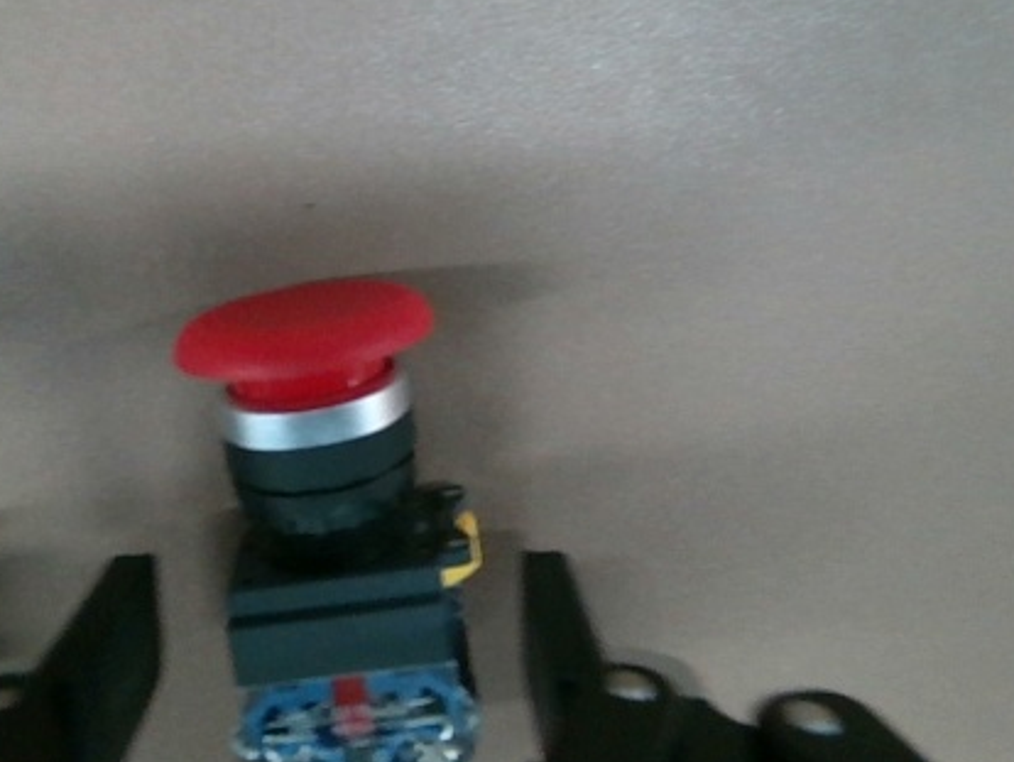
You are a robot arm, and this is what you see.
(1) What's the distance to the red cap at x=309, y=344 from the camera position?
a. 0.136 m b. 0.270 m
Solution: a
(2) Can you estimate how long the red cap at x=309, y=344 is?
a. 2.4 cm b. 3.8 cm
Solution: b
